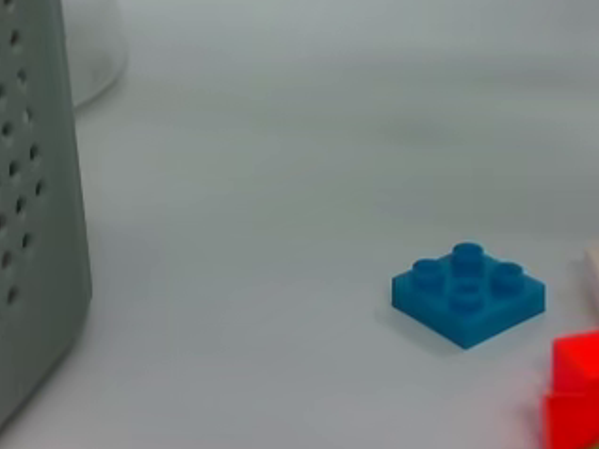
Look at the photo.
depth to the blue block at (468, 295) (inches):
13
